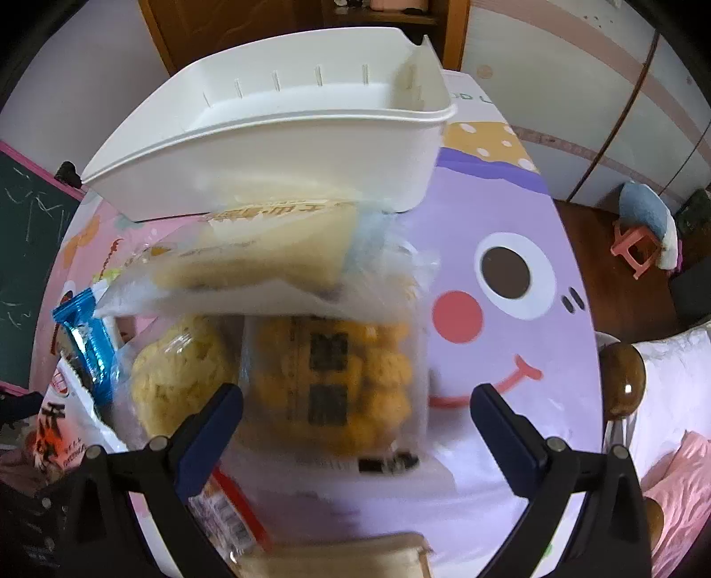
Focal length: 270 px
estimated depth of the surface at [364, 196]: 16.3 cm
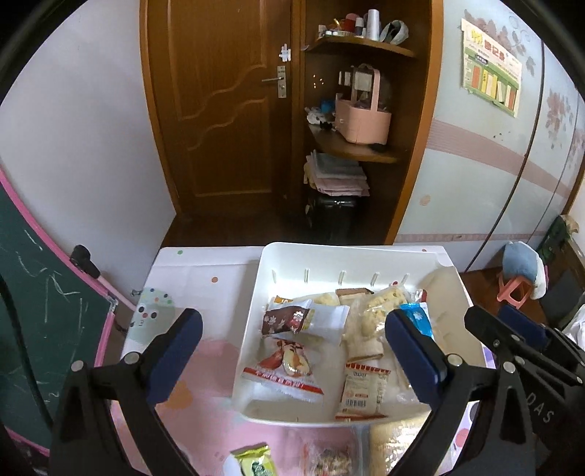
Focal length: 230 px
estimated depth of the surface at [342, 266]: 35.3 cm
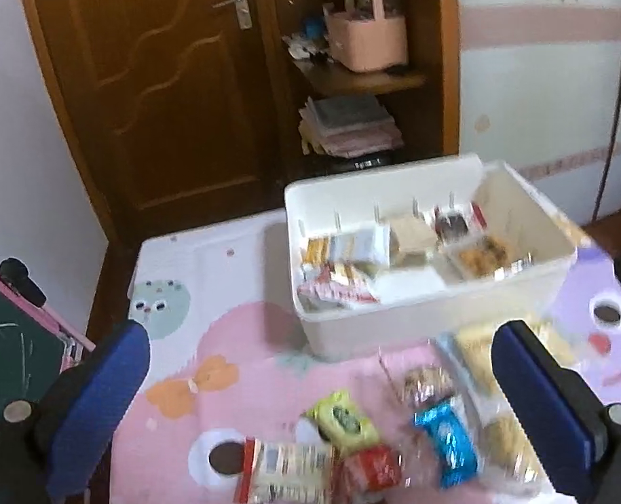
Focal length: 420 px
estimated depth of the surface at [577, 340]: 39.7 cm
